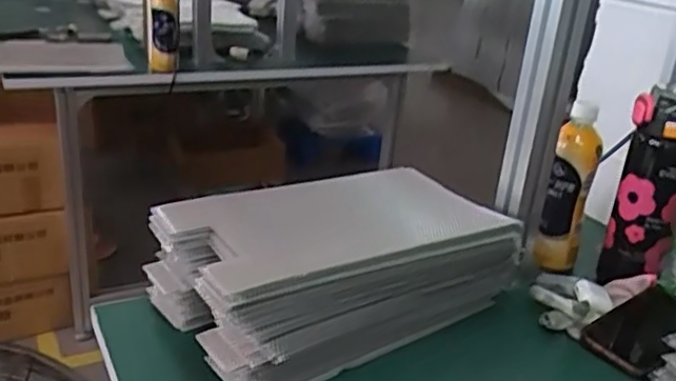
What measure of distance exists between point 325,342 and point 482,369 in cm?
16.8

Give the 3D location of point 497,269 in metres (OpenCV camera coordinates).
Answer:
(0.176, 0.088, 0.749)

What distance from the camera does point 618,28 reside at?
1132 mm

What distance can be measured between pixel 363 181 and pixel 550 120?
24.2 centimetres

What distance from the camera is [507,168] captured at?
79.6cm

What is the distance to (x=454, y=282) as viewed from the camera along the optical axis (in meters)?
0.71

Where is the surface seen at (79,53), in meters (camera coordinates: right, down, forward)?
(-0.653, -0.347, 1.715)

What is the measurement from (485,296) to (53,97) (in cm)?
105.9

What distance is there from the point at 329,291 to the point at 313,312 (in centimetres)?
2.4

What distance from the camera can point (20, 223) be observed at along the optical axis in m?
1.60

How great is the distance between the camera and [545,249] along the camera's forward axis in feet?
2.86

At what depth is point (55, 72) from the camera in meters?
1.39

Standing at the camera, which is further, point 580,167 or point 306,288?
point 580,167

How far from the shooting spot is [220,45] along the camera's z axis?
78.38 inches

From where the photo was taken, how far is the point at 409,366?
0.68m

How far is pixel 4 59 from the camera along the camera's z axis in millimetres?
1373

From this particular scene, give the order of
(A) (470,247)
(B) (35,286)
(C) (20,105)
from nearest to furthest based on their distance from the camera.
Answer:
(A) (470,247) < (C) (20,105) < (B) (35,286)

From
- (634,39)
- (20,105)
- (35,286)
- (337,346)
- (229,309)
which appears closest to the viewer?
(229,309)

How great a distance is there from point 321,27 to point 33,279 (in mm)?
1263

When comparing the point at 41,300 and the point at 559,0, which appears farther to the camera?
the point at 41,300

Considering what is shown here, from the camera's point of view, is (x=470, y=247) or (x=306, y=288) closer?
(x=306, y=288)

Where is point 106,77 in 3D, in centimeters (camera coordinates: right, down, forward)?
(-49.4, -24.2, 145.0)

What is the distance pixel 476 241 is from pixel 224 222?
288mm
